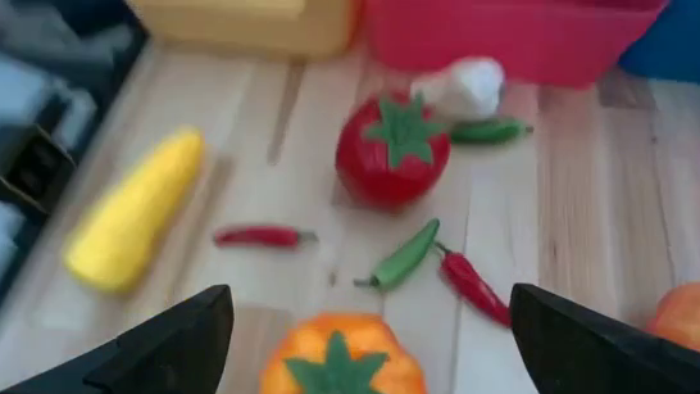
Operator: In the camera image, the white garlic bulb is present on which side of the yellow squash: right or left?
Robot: right
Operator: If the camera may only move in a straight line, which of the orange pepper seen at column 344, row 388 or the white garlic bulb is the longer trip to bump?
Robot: the white garlic bulb
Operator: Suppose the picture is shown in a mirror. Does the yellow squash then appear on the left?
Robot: no
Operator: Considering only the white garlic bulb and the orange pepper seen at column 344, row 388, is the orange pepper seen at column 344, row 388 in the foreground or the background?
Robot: the foreground
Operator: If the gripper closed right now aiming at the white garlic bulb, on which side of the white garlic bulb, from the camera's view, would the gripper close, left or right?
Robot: left
